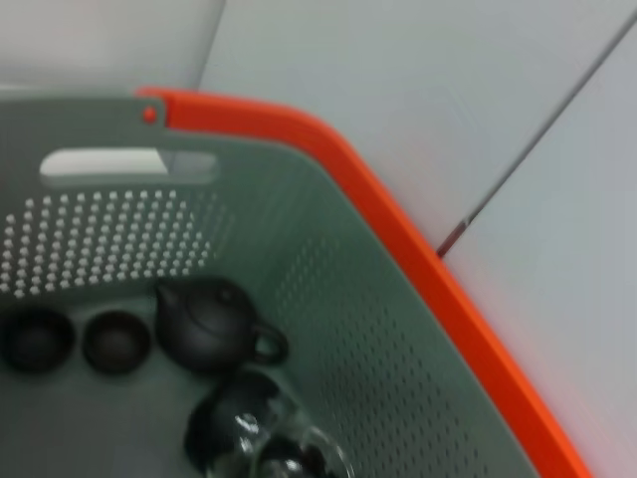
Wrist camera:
the spot at pixel (325,160) camera range: 16in.
more remote of the spot at pixel (493,29) and the spot at pixel (305,127): The spot at pixel (305,127).
the spot at pixel (461,219) camera distance: 15in.
